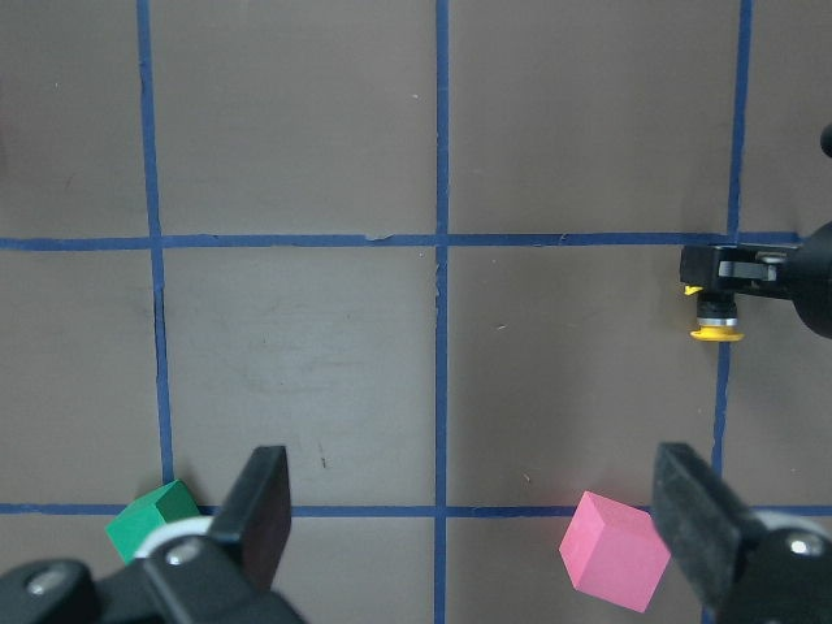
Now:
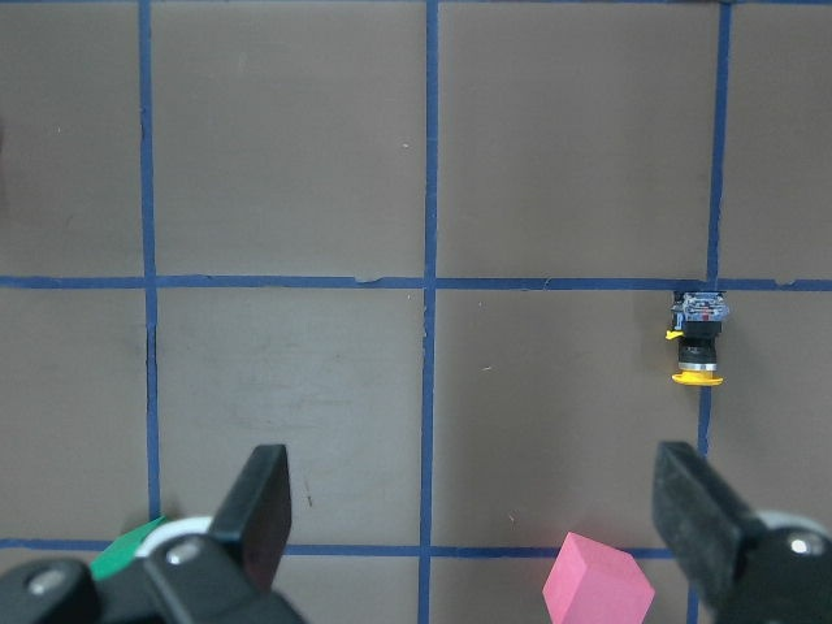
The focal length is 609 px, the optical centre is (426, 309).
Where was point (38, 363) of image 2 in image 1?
[44, 327]
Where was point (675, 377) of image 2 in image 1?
[694, 334]
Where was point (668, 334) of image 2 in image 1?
[687, 290]
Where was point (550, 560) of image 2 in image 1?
[566, 519]
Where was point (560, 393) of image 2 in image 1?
[576, 351]
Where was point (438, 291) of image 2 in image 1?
[451, 249]
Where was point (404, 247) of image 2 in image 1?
[416, 203]
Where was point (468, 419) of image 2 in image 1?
[482, 378]
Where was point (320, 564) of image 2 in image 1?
[335, 526]
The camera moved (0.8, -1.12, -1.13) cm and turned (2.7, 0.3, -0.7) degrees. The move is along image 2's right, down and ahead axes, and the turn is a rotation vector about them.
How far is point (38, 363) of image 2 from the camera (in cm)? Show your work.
Same point in image 1: (44, 327)
Lens distortion: small
With the camera's turn undone = (44, 327) rotated by (-2.7, -0.3, 0.7) degrees = (38, 351)
Parallax in y = 351 - 363 = -12 px
Pixels from centre = 351 - 309 = 42 px
Depth = (focal length * move down - pixels from centre * move ahead) / parallax = (609 * (-1.12) - 42 * (-1.13)) / (-12) = (-682.08 - (-47.46)) / (-12) = -634.62 / (-12) = 52.9 cm
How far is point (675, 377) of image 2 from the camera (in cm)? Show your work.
Same point in image 1: (694, 334)
Lens distortion: small
With the camera's turn undone = (694, 334) rotated by (-2.7, -0.3, 0.7) degrees = (691, 366)
Parallax in x = 691 - 675 = 16 px
Pixels from centre = 691 - 426 = 265 px
Depth = (focal length * move right - pixels from centre * move ahead) / parallax = (609 * 0.8 - 265 * (-1.13)) / 16 = (487.2 - (-299.45)) / 16 = 786.65 / 16 = 49.2 cm
